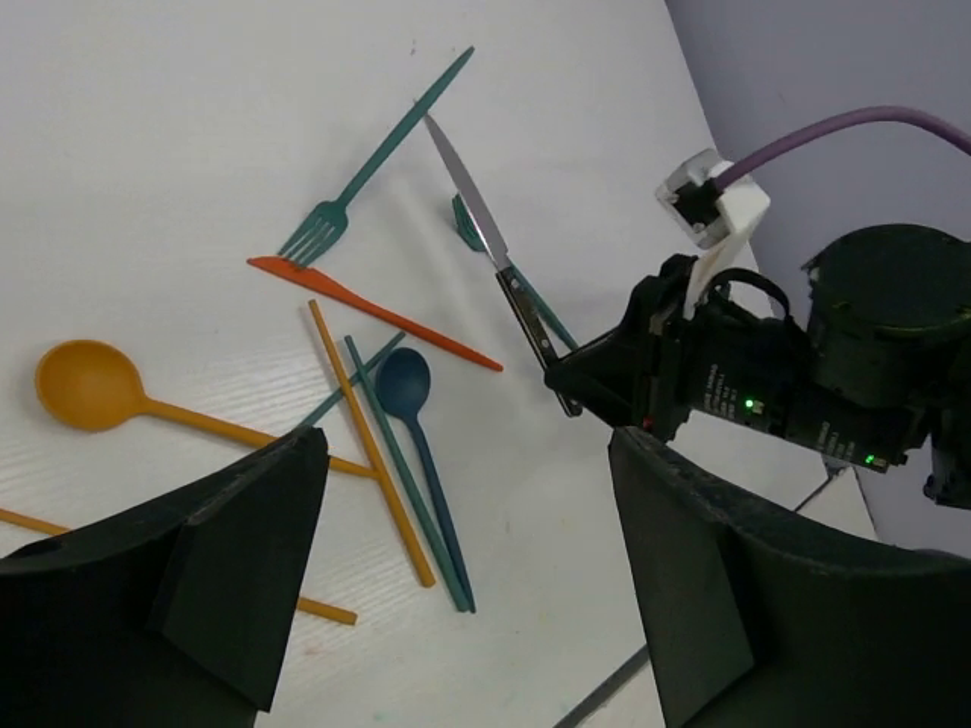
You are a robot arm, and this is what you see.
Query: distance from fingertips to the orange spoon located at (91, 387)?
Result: About 21.3 centimetres.
